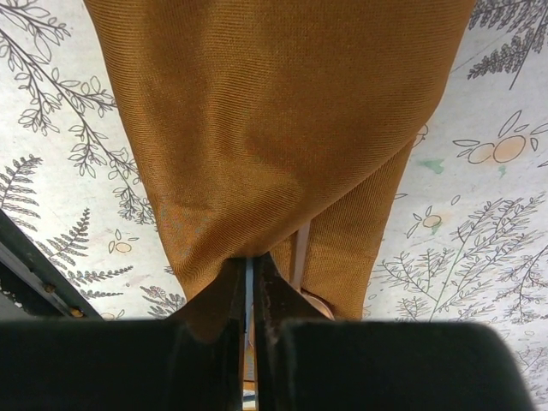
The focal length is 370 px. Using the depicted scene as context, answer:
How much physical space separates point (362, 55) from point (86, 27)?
7.2 centimetres

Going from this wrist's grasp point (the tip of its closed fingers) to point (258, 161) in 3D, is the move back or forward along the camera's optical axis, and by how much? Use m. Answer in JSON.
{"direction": "back", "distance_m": 0.039}

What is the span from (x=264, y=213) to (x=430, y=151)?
6.7cm

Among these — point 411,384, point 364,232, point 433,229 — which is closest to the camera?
point 411,384

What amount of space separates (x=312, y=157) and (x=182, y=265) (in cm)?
7.2

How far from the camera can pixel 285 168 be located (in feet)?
0.36

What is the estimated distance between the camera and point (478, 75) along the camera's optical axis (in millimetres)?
117

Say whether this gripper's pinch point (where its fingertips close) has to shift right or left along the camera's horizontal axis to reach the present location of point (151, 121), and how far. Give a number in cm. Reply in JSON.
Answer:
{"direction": "left", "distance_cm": 2.5}

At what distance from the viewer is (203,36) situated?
0.289ft

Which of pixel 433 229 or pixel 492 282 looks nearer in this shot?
pixel 433 229

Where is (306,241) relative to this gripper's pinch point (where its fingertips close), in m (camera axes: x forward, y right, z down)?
(0.001, 0.022, -0.006)

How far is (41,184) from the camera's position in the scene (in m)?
0.13

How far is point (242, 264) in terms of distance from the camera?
0.12 m

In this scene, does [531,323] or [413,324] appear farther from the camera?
[531,323]

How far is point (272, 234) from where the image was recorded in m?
0.13

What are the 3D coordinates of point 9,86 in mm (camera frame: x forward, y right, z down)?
(104, -78, -35)

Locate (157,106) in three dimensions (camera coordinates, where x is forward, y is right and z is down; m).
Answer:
(0.099, -0.032, -0.027)

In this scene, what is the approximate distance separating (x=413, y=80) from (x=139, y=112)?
0.07 m

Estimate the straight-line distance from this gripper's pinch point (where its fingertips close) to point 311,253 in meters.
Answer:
0.03

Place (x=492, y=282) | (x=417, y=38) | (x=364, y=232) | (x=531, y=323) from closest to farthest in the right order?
(x=417, y=38)
(x=364, y=232)
(x=492, y=282)
(x=531, y=323)

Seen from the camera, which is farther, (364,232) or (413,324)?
(364,232)

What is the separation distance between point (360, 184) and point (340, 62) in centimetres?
4.9

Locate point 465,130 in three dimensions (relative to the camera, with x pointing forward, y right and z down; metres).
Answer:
(0.132, 0.066, -0.026)

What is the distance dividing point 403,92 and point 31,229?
15.2 cm

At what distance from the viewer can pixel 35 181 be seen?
132 millimetres

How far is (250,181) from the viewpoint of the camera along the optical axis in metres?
0.12

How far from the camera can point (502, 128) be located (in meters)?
0.13
